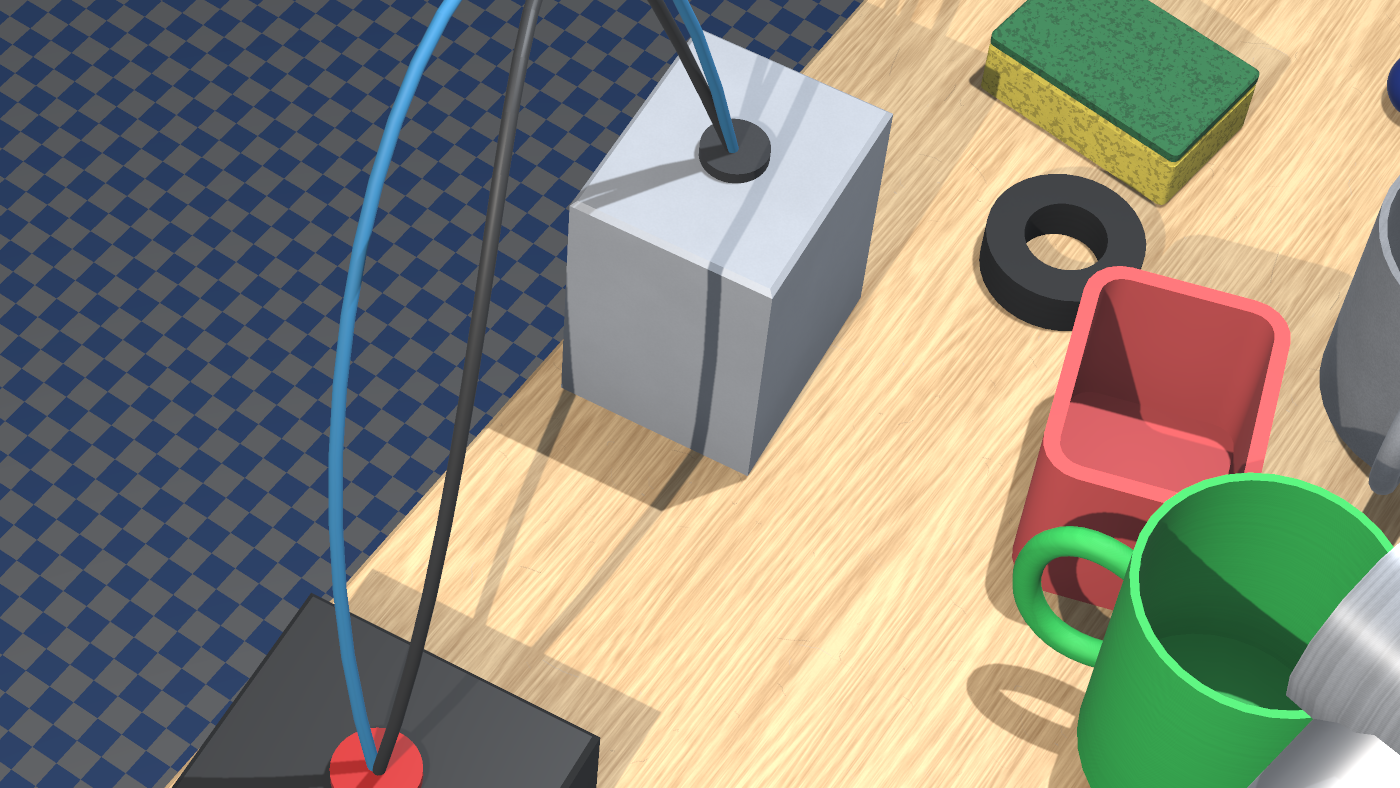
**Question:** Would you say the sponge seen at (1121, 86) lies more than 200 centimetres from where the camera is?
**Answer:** Nope.

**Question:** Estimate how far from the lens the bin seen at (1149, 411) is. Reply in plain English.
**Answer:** I'd say 115.1 centimetres.

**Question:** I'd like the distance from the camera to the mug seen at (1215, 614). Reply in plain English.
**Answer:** About 108.5 centimetres.

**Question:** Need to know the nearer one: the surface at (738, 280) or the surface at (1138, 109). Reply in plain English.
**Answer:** The surface at (738, 280) is nearer.

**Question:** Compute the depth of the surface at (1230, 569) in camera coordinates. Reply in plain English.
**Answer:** About 106.0 centimetres.

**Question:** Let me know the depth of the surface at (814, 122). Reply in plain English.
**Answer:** 107.9 centimetres.

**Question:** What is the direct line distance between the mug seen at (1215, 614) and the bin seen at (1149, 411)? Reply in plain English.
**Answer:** About 9.8 centimetres.

